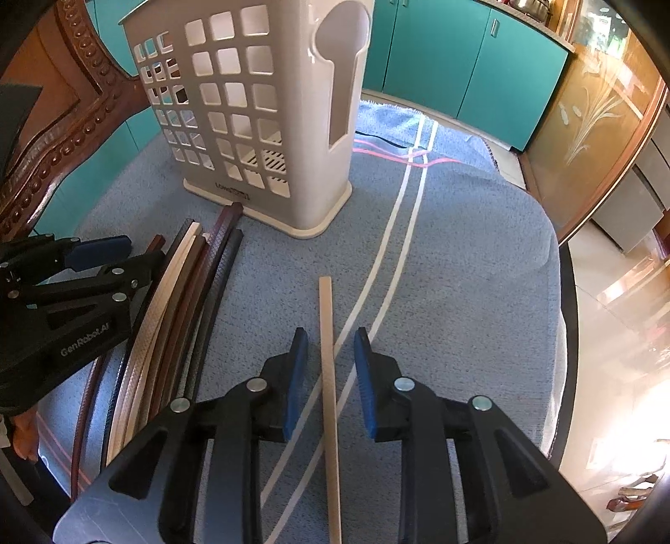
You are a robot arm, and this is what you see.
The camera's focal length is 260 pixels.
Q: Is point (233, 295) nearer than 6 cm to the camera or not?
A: nope
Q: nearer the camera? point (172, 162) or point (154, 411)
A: point (154, 411)
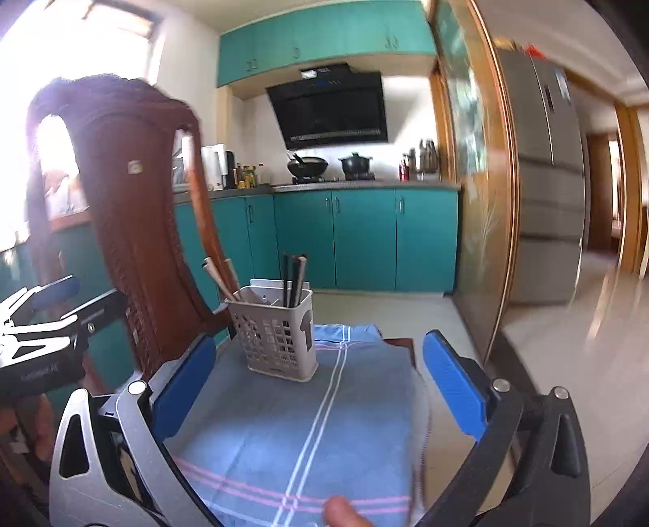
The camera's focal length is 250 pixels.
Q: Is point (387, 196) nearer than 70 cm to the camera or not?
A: nope
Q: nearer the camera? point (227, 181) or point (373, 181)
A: point (227, 181)
